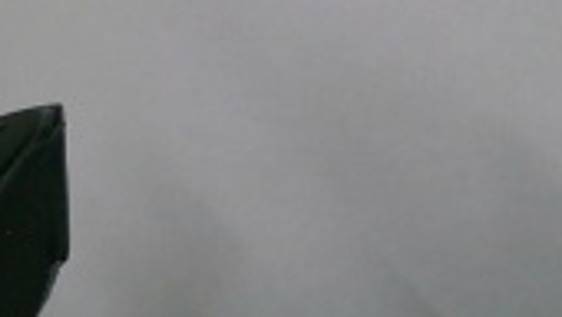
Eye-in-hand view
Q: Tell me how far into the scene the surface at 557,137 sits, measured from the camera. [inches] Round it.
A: 6 inches
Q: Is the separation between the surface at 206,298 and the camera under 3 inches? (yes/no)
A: no
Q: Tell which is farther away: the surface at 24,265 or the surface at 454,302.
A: the surface at 454,302
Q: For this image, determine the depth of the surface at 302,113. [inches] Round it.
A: 6 inches
